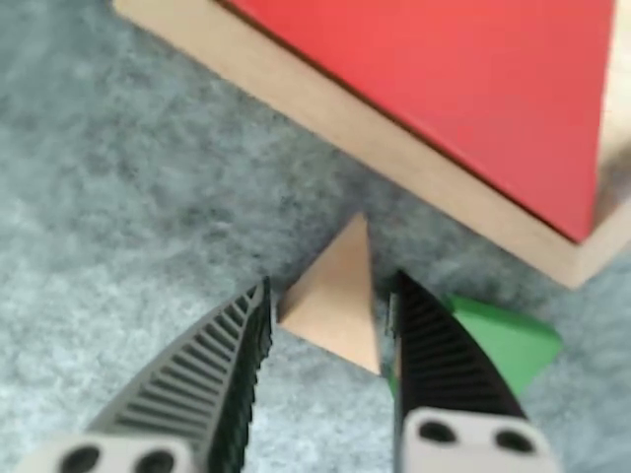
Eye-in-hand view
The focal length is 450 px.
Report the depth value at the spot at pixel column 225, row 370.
9.3cm
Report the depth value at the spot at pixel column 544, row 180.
10.9cm
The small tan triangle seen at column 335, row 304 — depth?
12.1cm
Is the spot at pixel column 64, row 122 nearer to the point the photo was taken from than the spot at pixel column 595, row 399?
yes
